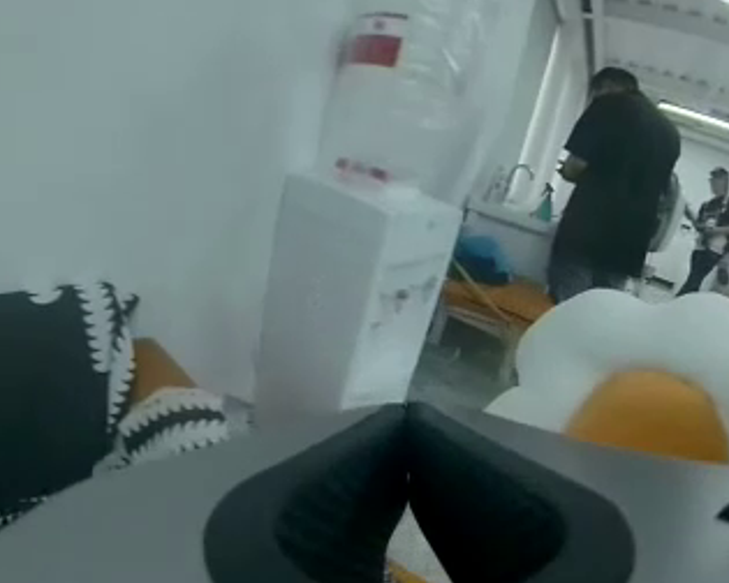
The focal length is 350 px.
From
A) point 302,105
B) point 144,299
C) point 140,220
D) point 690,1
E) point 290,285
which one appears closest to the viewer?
point 140,220

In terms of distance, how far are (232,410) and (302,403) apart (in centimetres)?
32.5

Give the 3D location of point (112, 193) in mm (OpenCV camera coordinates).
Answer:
(-387, -134, 468)

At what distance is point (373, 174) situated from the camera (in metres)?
0.644

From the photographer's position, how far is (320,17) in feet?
1.907

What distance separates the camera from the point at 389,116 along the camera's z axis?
0.600m

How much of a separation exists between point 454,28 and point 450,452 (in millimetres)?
733

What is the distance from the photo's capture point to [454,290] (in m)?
1.173

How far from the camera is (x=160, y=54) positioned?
0.417m

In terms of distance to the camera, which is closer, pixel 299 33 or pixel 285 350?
pixel 299 33

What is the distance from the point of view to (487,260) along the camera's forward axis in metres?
1.200

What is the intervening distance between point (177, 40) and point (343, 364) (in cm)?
64.4

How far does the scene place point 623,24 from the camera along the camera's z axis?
7.828 ft

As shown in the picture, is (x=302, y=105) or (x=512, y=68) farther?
(x=512, y=68)

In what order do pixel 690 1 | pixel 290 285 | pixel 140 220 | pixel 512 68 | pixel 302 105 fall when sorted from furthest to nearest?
1. pixel 690 1
2. pixel 512 68
3. pixel 290 285
4. pixel 302 105
5. pixel 140 220

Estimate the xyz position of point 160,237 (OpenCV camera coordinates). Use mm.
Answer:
(-352, -84, 567)

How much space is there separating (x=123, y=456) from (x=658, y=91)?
5967 mm

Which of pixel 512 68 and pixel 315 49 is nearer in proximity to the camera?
pixel 315 49

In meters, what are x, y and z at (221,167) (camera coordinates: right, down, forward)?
(-0.265, -0.217, 0.598)

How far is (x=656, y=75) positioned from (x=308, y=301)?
18.357 feet

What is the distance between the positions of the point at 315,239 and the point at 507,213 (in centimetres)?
118.8

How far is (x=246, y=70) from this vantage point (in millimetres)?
536

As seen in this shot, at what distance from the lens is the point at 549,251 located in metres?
1.486
